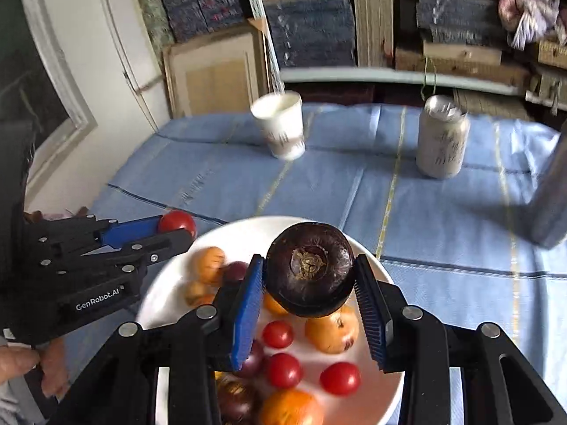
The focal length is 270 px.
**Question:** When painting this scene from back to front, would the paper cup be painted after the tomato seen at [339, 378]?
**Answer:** No.

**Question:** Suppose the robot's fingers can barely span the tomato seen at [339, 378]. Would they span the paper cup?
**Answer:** No.

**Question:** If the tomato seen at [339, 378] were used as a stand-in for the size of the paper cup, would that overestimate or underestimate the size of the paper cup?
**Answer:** Underestimate.

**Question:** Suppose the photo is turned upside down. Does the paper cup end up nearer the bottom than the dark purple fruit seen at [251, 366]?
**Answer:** Yes.

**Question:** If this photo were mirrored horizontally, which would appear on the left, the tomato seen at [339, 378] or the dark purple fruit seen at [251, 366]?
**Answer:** The tomato.

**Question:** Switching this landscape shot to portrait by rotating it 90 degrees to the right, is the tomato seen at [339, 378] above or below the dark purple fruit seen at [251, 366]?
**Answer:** Below.

